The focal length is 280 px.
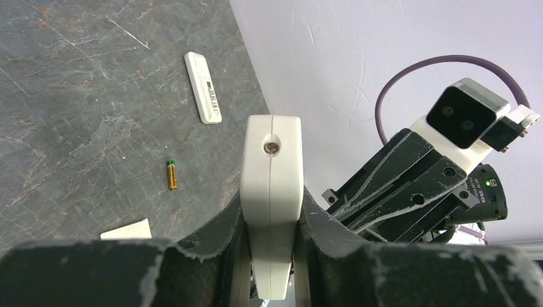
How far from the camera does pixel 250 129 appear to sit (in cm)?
9.9

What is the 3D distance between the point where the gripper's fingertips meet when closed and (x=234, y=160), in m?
0.414

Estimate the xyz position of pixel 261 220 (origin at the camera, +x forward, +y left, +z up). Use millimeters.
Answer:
(99, 5, -24)

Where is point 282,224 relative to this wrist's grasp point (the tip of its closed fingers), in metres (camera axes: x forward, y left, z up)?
(-0.049, -0.004, -0.007)

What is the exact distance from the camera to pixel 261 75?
768 millimetres

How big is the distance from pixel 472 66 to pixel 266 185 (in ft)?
2.297

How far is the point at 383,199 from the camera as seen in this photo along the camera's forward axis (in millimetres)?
190

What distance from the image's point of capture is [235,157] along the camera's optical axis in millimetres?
563

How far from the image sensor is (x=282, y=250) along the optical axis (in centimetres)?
11.3

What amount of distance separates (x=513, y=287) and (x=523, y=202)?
84.9 cm

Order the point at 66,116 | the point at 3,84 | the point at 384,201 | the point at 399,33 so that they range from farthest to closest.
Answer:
the point at 399,33
the point at 66,116
the point at 3,84
the point at 384,201

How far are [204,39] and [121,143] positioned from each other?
0.313 m

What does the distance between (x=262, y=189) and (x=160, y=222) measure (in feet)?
1.079

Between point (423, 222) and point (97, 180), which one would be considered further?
point (97, 180)

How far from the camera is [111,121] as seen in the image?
1.126 feet

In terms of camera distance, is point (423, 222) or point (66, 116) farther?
point (66, 116)

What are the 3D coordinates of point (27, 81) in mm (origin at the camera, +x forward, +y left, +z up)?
(274, 248, 73)

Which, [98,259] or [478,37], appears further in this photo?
[478,37]

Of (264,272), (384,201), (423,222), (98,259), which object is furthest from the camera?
(423,222)

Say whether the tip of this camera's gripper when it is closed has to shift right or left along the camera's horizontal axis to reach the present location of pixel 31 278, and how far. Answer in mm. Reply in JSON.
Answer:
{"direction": "left", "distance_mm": 26}

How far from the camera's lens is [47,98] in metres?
0.286

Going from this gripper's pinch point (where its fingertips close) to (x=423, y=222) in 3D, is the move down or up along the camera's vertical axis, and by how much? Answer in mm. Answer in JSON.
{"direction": "down", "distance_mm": 35}

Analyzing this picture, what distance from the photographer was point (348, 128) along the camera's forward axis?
2.413 feet

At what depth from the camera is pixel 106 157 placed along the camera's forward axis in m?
0.327

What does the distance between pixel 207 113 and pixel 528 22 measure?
657mm

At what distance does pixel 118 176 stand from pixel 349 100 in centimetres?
56.2

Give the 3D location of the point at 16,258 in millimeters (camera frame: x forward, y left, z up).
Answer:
(33, 31, -13)
